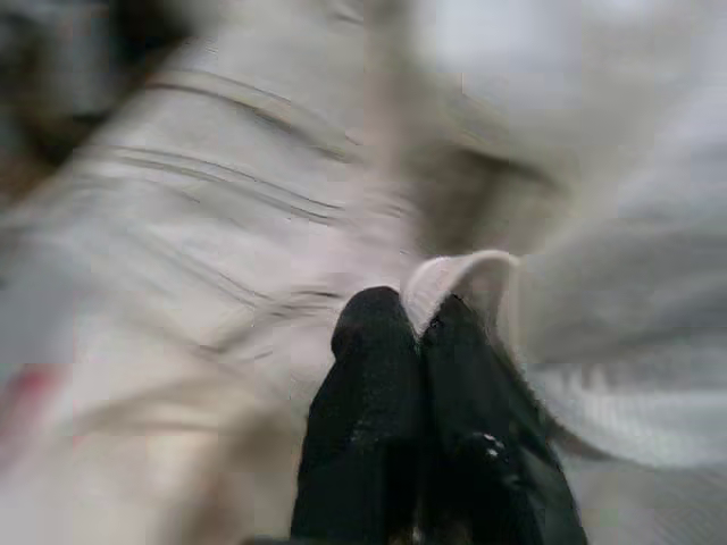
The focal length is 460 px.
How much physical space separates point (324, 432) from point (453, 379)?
0.02m

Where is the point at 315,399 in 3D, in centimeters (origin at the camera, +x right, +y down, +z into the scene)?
(-0.7, 1.9, 6.9)

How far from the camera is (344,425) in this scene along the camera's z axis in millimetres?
60

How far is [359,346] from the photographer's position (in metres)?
0.07

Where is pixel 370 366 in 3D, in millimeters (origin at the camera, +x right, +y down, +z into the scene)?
(1, 13, 67)

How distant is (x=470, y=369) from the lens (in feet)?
0.22

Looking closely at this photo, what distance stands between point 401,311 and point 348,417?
0.082 ft

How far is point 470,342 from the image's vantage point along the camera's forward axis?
0.07 m

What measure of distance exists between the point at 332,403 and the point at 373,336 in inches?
0.49

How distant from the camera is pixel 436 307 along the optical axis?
81mm

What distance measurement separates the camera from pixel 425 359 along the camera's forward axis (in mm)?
71

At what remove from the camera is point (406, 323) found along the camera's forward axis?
0.08 m

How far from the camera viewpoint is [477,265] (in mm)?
79

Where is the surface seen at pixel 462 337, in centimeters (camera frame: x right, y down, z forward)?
(1.5, 1.0, 7.3)

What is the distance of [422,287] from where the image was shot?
0.09 meters
